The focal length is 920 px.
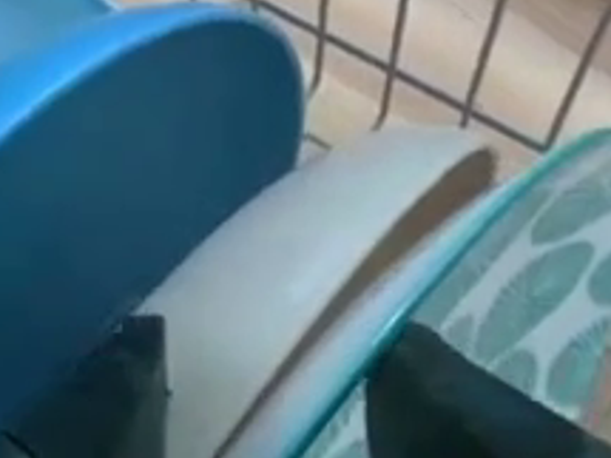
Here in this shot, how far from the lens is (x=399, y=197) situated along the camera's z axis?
4.33 inches

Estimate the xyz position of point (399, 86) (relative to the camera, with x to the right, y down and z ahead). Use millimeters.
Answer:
(34, -53, 352)

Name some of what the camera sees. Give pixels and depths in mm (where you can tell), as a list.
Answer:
- leaf-patterned teal plate [498,337]
- round cream plate [282,311]: 100 mm

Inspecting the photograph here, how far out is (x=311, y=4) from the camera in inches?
14.47

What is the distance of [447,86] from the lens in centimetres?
35.0

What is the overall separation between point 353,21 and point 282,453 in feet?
0.95

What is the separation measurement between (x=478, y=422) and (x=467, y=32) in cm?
29.6

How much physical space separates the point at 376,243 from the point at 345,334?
0.039 feet

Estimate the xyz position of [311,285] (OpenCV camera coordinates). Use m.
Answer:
(0.000, 0.006, 0.102)

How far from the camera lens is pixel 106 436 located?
74 millimetres

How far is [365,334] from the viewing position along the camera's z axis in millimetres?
99

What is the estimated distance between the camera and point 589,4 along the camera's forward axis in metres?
0.36

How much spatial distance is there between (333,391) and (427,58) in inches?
10.79

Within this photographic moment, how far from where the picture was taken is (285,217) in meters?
0.11

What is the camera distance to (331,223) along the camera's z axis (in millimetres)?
107
